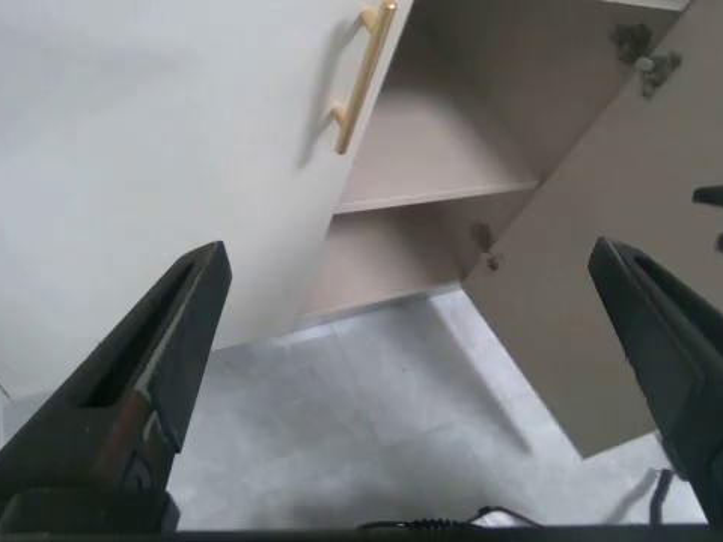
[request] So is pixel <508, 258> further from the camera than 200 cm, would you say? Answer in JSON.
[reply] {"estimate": false}
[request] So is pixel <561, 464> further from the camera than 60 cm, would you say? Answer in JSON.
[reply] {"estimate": true}
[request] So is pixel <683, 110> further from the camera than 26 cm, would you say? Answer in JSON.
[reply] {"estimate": true}
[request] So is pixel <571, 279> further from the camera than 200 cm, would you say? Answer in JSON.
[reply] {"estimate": false}
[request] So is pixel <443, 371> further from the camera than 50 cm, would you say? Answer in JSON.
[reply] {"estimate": true}
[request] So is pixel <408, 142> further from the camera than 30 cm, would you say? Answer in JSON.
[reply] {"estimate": true}
